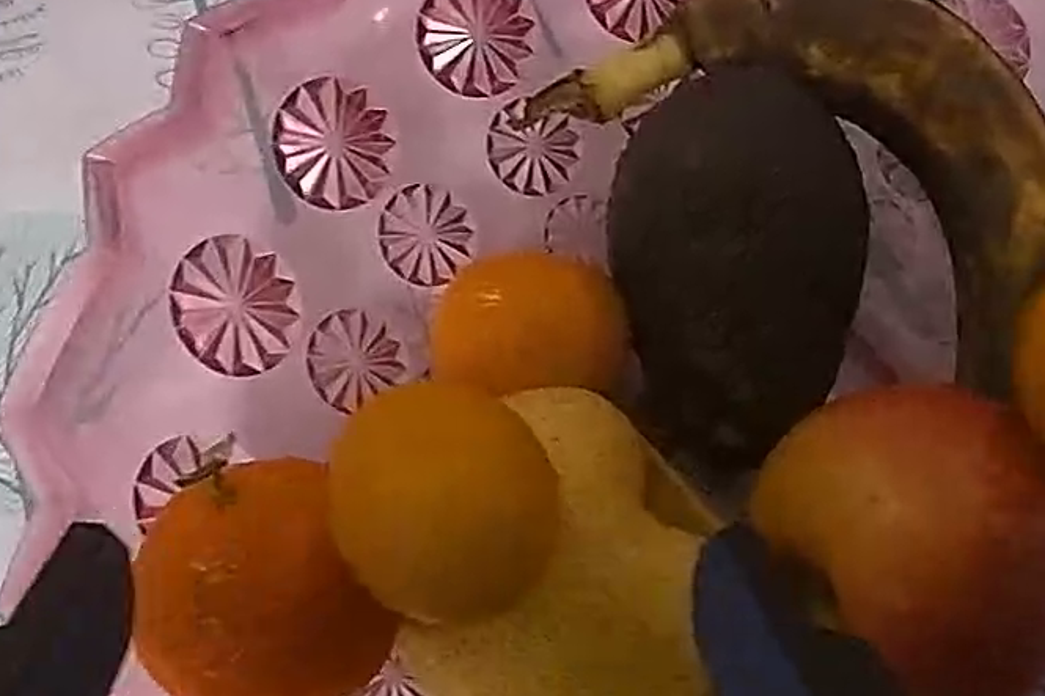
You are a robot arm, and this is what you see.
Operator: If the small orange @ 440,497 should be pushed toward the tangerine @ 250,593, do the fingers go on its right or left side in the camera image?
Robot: Right
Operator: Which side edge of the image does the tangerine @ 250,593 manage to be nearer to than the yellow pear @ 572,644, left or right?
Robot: Left
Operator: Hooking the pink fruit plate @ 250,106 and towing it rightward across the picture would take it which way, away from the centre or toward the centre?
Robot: Toward the centre
